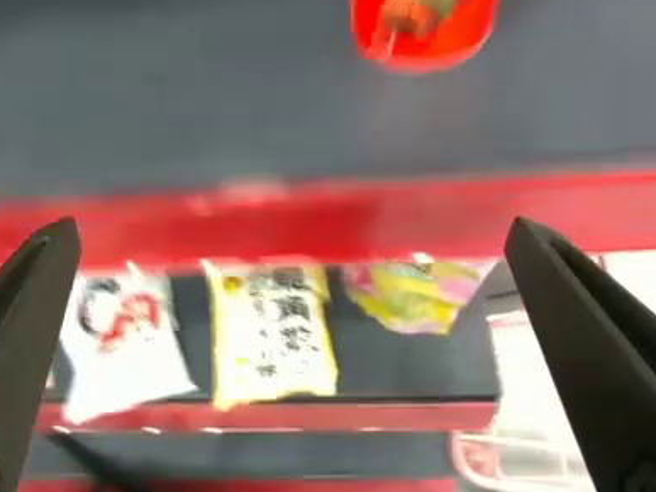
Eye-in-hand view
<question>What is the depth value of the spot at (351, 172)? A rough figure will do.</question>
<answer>23 centimeters</answer>
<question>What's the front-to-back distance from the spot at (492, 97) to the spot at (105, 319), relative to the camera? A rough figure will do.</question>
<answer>33 centimeters</answer>
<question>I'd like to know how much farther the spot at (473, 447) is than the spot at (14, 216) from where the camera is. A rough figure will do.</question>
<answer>73 centimeters</answer>
